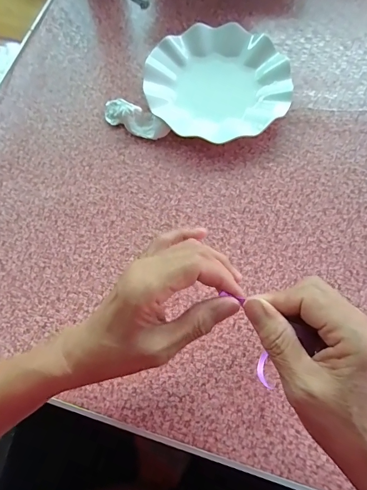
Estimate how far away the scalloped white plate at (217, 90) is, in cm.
43.5
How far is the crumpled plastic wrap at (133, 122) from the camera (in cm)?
41.9
